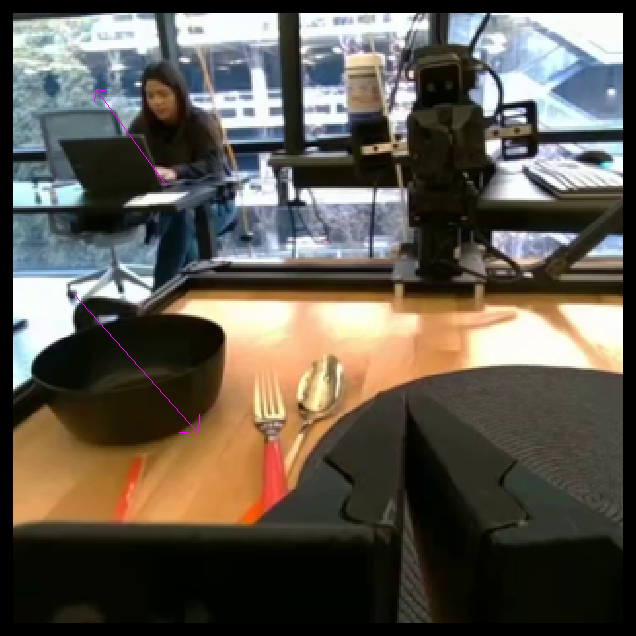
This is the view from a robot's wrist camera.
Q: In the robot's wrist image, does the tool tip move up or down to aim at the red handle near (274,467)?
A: down
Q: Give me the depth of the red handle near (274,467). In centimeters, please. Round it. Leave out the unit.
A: 40
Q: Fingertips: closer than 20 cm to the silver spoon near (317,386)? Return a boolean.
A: false
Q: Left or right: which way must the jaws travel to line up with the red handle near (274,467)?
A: left
